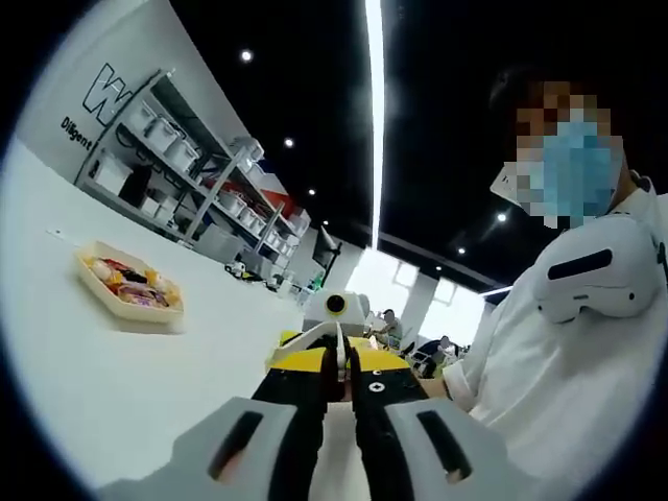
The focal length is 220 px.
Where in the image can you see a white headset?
(590, 271)

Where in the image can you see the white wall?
[72, 72]

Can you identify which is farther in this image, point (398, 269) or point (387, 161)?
point (398, 269)

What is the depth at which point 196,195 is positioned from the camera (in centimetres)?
221.0

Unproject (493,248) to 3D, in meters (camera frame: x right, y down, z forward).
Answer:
(2.861, -0.041, 3.346)

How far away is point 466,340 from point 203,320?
18.296 ft

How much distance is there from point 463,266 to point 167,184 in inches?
220.50

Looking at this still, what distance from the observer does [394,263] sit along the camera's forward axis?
5.289 metres

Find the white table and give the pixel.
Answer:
[104,386]

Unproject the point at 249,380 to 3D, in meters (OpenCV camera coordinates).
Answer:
(-0.120, 0.176, 0.245)

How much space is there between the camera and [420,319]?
15.562 feet

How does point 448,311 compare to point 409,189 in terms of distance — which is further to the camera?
point 448,311

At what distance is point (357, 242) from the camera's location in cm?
544.9

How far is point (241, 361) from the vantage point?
0.938ft

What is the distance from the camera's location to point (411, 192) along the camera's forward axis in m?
3.162

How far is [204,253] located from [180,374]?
2208mm

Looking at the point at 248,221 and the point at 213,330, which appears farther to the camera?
the point at 248,221

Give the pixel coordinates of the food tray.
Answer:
[115,303]

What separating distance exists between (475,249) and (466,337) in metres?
2.258

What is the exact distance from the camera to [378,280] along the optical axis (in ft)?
16.864

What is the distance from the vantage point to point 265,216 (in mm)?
3678

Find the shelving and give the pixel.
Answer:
[188, 167]
